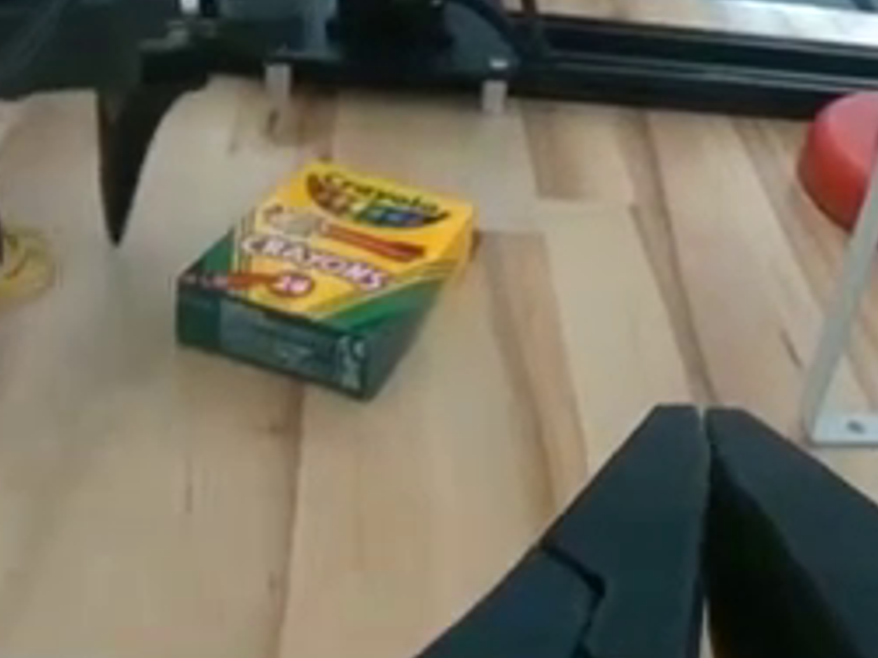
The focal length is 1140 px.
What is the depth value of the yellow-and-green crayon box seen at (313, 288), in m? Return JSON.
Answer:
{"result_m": 0.388}
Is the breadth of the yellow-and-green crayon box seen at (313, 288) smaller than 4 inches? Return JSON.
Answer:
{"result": true}
